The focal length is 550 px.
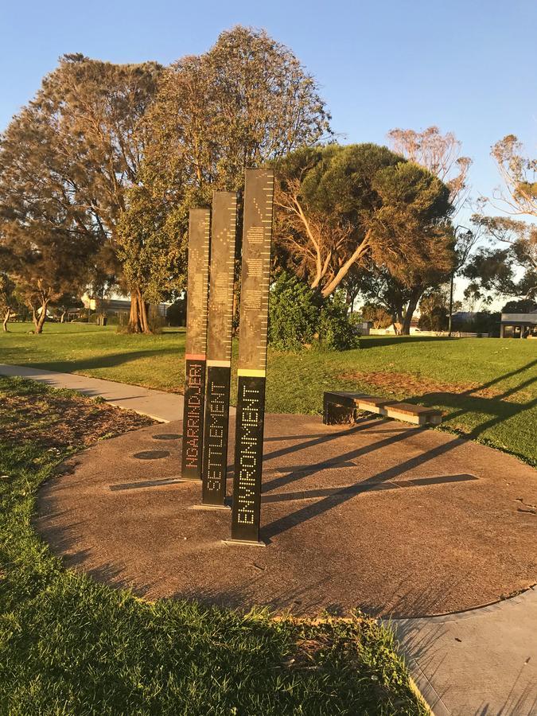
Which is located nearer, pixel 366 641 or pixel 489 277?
pixel 366 641

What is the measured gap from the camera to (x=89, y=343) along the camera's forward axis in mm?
28062

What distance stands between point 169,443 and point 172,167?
20.3 m

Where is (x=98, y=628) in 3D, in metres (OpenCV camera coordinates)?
(-0.94, 1.49, 3.04)

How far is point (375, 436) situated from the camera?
8.60 metres

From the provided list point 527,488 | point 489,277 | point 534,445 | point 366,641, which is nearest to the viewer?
point 366,641

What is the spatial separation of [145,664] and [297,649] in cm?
80

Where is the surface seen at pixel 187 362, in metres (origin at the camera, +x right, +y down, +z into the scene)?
(-0.86, 0.05, 5.82)

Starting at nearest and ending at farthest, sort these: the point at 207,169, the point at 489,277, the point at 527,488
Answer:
1. the point at 527,488
2. the point at 207,169
3. the point at 489,277

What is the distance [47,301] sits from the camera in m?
38.0

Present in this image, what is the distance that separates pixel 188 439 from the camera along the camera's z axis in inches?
234

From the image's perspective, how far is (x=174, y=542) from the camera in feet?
14.2

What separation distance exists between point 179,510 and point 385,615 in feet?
7.45

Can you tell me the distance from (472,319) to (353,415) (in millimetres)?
54815

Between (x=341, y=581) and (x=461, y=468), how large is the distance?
354cm

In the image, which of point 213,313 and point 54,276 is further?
point 54,276

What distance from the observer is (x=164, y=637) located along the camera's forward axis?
117 inches

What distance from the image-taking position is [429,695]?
8.55 ft

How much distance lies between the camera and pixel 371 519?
16.5ft

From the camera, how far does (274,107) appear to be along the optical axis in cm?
2470

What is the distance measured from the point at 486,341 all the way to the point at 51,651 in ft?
88.5

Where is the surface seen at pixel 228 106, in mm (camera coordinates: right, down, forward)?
(-1794, -11356, 24828)

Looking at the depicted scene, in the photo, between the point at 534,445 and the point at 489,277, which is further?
the point at 489,277
